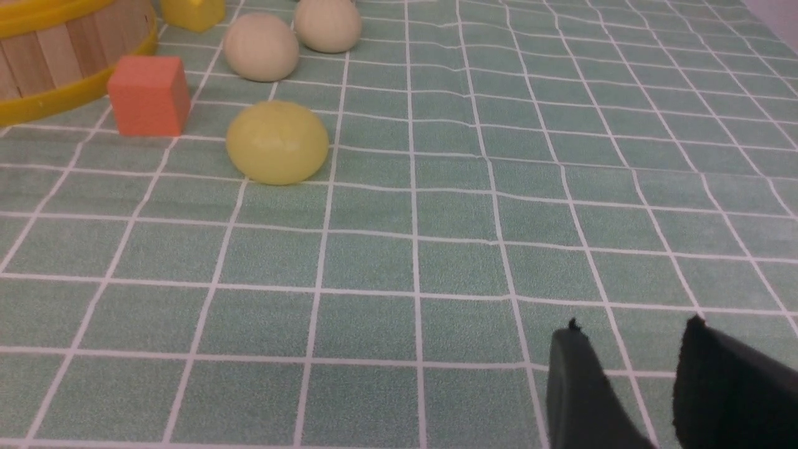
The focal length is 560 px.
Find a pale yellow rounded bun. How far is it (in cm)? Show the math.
Location: (262, 45)
Endpoints: (223, 47), (298, 47)
Size in pixels = 298 − 223 = 75 px
True size ≈ 5.2 cm
Depth = focal length × true size ÷ size in pixels = 560 × 5.2 ÷ 75 = 38.8 cm
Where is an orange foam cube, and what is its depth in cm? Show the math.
Location: (148, 86)
Endpoints: (149, 56), (149, 136)
Size in pixels = 136 − 56 = 80 px
True size ≈ 4.8 cm
Depth = focal length × true size ÷ size in pixels = 560 × 4.8 ÷ 80 = 33.6 cm
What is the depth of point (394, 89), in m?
0.415
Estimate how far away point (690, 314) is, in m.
0.278
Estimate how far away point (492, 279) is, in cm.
28.5
